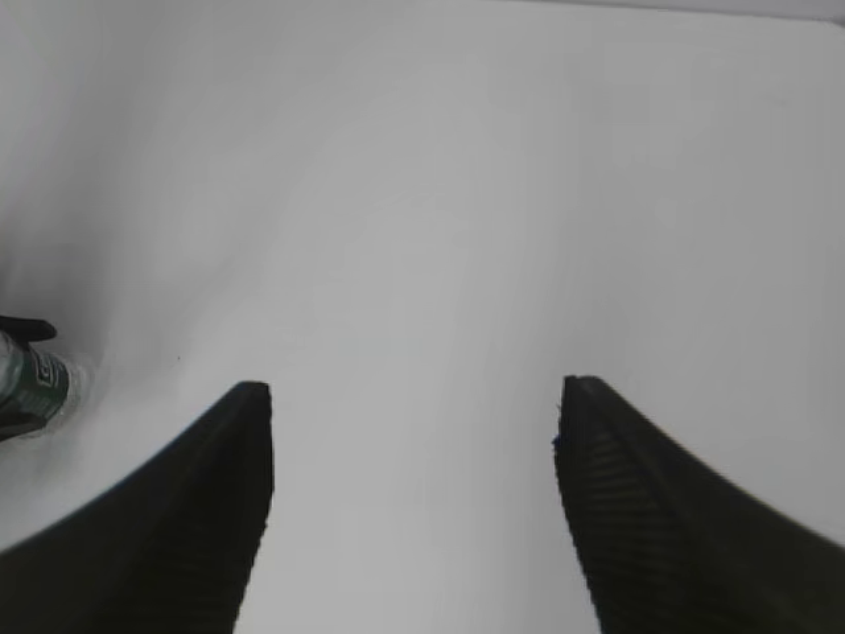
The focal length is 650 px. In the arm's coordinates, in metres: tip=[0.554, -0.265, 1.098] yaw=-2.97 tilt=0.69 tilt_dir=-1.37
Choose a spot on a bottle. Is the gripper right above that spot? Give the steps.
Bottle: pixel (42, 386)
Where the gripper would land: (422, 453)
Gap right in the picture ≈ -0.238 m
Gap up in the picture ≈ 0.044 m
Picture right, in the arm's axes = (cos(yaw), sin(yaw)) = (cos(-2.97), sin(-2.97)) = (-0.985, -0.171)
Picture up, in the arm's axes = (-sin(yaw), cos(yaw)) = (0.171, -0.985)
Move = gap right × picture right + gap up × picture up = -0.238 × (-0.985, -0.171) + 0.044 × (0.171, -0.985) = (0.242, -0.003) m
Target = tip + move = (0.554, -0.265) + (0.242, -0.003) = (0.796, -0.268) m
Distance to move = √(0.242² + (-0.003)²) = 0.242 m
Lined up (within 0.02 m)? 0.242 ≥ 0.02, so no
